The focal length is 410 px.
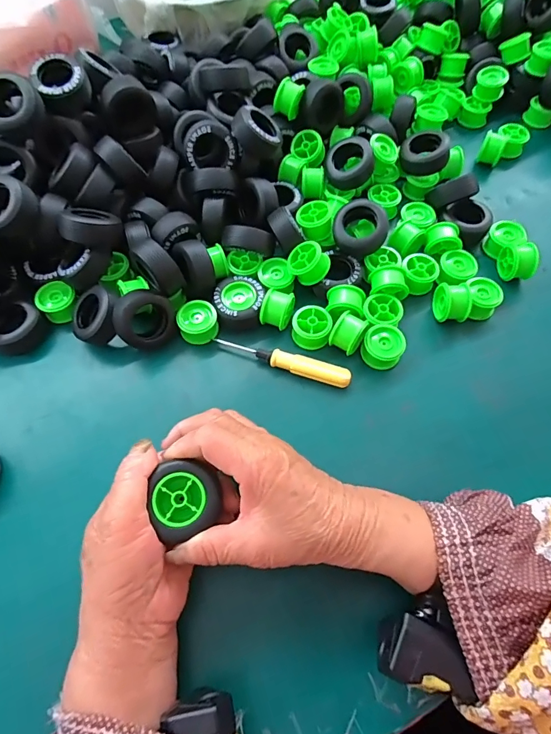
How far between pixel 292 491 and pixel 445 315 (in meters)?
0.22

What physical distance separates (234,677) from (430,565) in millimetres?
141

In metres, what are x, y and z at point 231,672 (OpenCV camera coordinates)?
(-0.027, 0.190, 0.257)

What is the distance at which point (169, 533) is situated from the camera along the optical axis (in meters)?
0.24

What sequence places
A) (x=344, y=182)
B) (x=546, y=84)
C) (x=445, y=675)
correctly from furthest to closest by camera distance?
(x=546, y=84), (x=344, y=182), (x=445, y=675)

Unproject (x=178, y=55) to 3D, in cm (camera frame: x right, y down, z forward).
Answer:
(-11.4, -36.3, 48.1)

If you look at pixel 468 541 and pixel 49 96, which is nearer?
pixel 468 541

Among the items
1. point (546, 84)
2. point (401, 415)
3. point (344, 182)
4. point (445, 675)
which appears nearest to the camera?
point (445, 675)

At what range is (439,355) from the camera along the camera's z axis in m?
0.36

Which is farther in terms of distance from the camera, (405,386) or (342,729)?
(405,386)

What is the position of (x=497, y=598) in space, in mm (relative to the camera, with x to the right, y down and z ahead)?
(117, 122, 216)

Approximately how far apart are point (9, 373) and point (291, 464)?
0.28 m

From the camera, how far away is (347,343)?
0.34 meters

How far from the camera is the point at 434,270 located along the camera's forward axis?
38.2cm

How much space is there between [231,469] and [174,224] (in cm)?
23.9

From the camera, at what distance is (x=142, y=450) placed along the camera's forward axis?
0.25m

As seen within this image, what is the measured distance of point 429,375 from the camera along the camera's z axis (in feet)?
1.16

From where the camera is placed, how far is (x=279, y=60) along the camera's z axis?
18.18 inches

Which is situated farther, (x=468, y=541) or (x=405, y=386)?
(x=405, y=386)

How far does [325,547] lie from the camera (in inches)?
9.12

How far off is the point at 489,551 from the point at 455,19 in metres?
0.62

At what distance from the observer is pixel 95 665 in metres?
0.21
